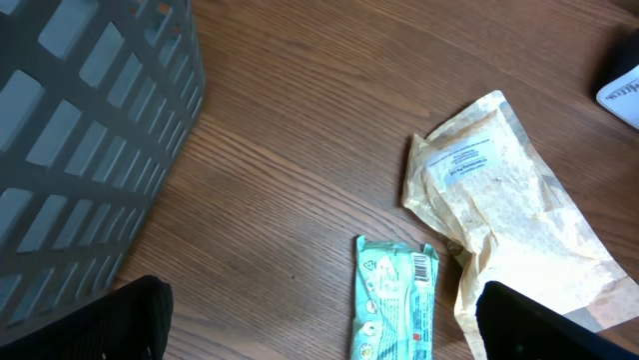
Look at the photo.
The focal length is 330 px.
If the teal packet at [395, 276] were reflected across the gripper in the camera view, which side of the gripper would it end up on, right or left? left
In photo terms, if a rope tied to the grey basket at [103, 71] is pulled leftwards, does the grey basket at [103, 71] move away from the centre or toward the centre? away from the centre
